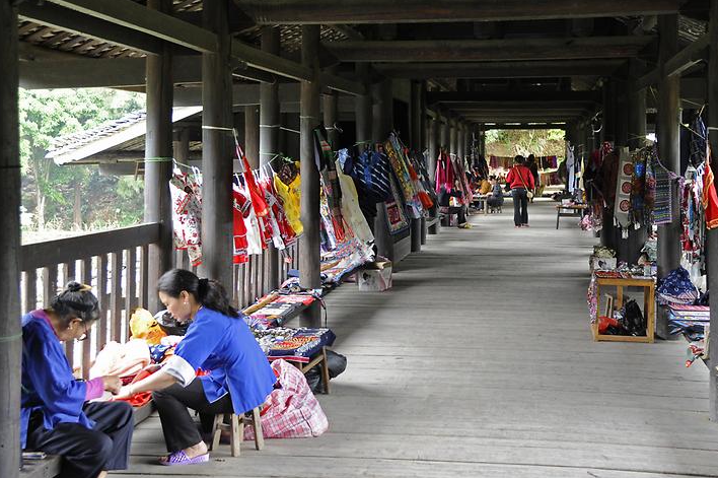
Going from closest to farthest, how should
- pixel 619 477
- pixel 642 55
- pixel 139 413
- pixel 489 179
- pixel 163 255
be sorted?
pixel 619 477 < pixel 139 413 < pixel 163 255 < pixel 642 55 < pixel 489 179

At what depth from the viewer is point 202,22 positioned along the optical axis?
6.34 m

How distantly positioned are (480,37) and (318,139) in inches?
85.2

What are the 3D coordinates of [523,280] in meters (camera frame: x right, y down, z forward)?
(1.98, 0.50, 11.56)

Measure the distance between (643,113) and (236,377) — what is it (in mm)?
6940

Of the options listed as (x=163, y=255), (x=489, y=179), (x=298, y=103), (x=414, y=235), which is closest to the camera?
(x=163, y=255)

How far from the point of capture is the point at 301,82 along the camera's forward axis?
346 inches

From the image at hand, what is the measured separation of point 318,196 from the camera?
353 inches

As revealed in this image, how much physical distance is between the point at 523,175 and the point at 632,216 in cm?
1147

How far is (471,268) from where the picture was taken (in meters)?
12.7

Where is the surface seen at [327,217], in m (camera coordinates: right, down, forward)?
(-0.31, -0.21, 9.29)

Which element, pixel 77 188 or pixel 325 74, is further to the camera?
pixel 77 188

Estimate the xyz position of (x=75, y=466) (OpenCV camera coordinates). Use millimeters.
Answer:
(-1152, 924, 3918)

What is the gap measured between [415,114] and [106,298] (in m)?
9.48

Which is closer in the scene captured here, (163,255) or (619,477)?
(619,477)

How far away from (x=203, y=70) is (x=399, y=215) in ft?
17.7

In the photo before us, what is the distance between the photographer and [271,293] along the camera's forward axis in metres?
8.76

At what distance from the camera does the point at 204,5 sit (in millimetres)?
6337

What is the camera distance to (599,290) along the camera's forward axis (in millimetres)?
8464

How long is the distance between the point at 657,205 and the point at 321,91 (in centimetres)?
393

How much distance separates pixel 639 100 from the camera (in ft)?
34.1

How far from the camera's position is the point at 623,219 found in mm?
9091

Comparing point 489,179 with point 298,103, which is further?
point 489,179
